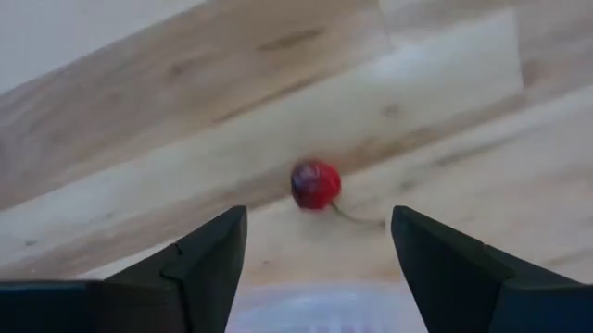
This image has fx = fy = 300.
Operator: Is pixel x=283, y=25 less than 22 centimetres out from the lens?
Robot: yes
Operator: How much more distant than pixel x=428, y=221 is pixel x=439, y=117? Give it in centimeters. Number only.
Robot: 3.8
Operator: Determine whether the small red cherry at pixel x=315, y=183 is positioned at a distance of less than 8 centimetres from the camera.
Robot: no
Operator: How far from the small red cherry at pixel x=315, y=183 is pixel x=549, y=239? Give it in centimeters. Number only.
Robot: 13.2
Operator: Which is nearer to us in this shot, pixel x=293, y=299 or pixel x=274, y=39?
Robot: pixel x=274, y=39
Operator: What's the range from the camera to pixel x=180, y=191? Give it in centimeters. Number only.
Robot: 13.8
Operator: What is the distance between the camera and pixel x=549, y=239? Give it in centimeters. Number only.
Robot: 15.5
